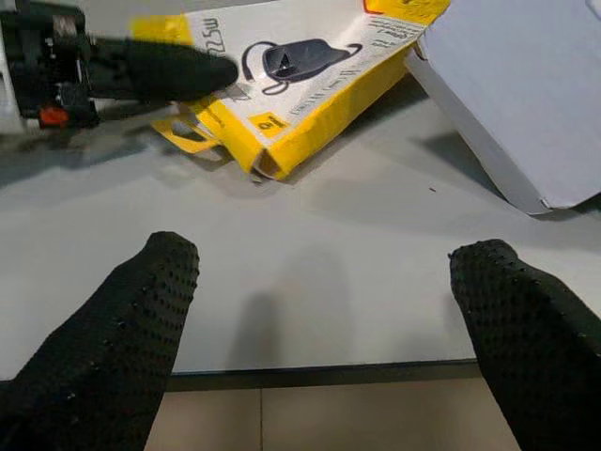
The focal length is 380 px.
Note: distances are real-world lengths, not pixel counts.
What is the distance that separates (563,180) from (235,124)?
0.478 feet

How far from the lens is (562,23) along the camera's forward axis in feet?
0.434

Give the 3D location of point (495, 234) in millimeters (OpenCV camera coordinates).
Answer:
(80, 5, 155)

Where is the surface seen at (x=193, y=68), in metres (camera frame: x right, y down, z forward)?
(-0.054, -0.078, 0.192)

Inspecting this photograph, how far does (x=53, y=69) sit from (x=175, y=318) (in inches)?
6.19

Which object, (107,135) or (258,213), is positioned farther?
(107,135)

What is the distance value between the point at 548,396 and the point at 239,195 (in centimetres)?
14.1

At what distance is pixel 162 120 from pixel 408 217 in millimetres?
149

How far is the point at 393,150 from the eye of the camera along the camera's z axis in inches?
7.83

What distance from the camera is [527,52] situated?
13.9 cm

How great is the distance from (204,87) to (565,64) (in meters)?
0.158

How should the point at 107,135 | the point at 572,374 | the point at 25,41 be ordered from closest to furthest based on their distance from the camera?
the point at 572,374
the point at 25,41
the point at 107,135

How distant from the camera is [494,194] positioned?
0.565ft

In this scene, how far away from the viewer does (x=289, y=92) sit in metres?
0.211

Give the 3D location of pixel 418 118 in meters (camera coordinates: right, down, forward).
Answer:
(0.068, -0.060, 0.219)

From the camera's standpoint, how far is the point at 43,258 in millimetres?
156

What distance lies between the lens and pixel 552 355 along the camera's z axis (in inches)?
2.53

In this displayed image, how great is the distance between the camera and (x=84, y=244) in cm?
16.1

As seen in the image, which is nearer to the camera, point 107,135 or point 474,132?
point 474,132

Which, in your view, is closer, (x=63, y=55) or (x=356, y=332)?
(x=356, y=332)

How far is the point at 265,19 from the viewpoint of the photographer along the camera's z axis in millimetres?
214

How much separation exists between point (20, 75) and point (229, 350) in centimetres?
15.5

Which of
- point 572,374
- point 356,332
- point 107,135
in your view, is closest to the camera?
point 572,374
